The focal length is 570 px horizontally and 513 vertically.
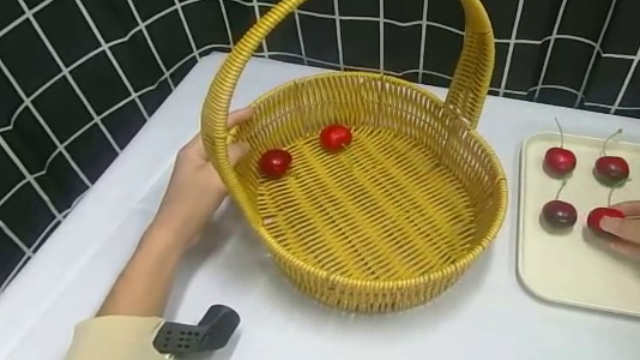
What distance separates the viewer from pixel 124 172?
24.41 inches

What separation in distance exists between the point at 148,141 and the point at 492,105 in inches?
15.50

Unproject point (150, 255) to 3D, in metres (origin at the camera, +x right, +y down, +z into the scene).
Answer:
(-0.125, 0.060, 0.458)

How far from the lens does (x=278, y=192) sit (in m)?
0.58

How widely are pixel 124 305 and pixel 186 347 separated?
55mm

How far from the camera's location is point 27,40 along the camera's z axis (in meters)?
0.58

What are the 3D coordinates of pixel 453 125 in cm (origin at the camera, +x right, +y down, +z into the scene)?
(13.2, -5.9, 55.1)

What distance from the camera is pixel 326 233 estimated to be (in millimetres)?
545

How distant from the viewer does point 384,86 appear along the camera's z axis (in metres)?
0.58

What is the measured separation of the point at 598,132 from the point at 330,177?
0.29 metres

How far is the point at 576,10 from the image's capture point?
55.5 cm

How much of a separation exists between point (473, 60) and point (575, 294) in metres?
0.24

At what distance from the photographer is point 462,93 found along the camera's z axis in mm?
514

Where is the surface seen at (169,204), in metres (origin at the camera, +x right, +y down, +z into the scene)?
(-0.121, 0.020, 0.489)

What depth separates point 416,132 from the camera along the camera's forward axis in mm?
603

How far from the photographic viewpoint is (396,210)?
0.56 metres

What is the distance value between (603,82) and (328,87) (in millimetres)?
316

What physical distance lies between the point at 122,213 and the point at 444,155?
32.2cm
